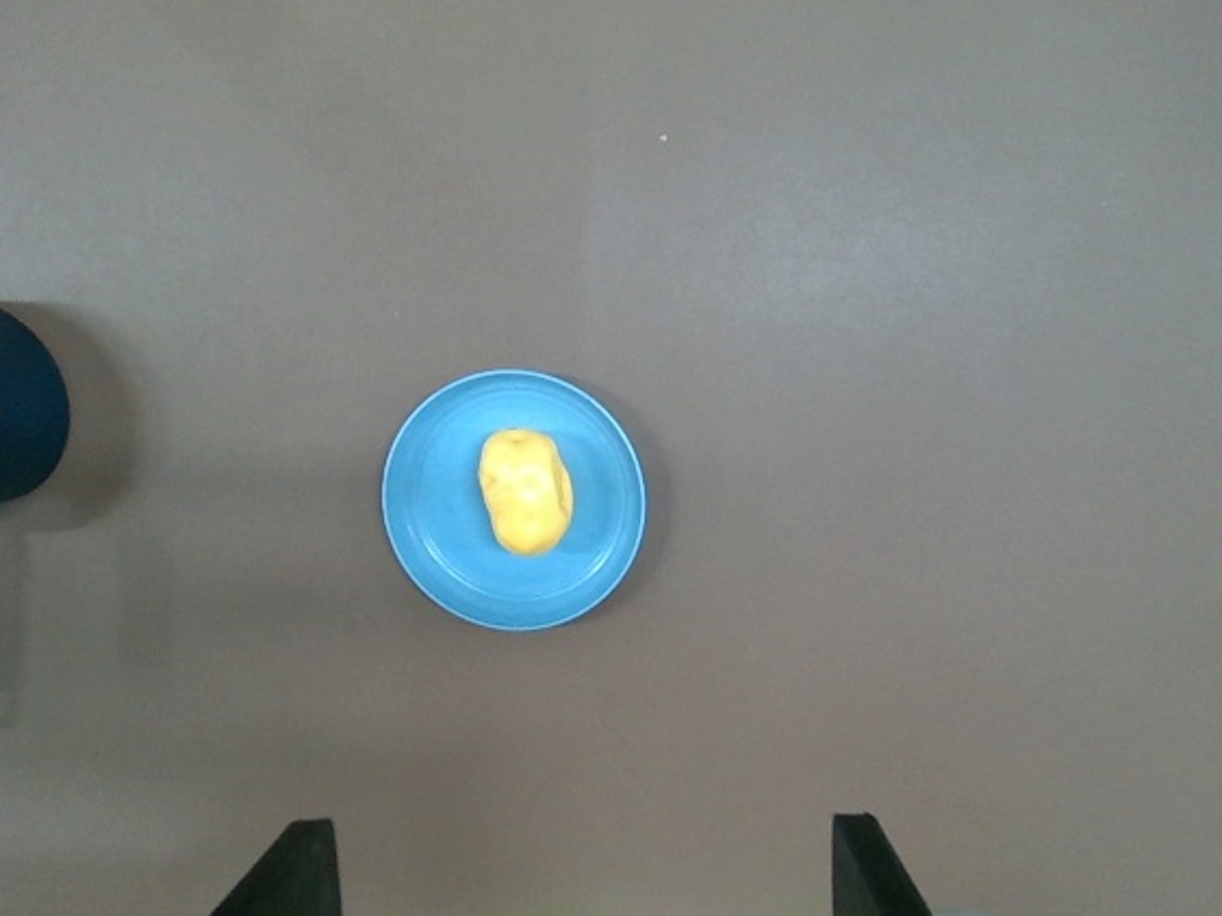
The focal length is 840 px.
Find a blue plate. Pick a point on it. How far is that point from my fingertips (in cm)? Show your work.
Where the fingertips would meet: at (586, 830), depth ≈ 16.4 cm
Blue plate: at (446, 543), depth ≈ 65.3 cm
Ahead = object depth - fingertip depth = 65.3 - 16.4 = 48.9 cm
Right of the fingertips ≈ -14.1 cm
Down from the fingertips ≈ -4.5 cm
Distance = √(ahead² + right² + down²) = √(48.9² + (-14.1)² + (-4.5)²) = 51.1 cm
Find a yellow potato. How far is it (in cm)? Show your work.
Pixel: (528, 487)
Edge pixels: (511, 430), (544, 551)
Apparent size = √((544 - 511)² + (551 - 430)²) = 125 px
Real size ≈ 9.0 cm
Distance = focal length · real size / apparent size = 840 · 9.0 / 125 = 60.5 cm
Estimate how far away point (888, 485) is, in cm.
63.3
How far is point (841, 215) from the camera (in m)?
0.595
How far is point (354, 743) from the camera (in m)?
0.701
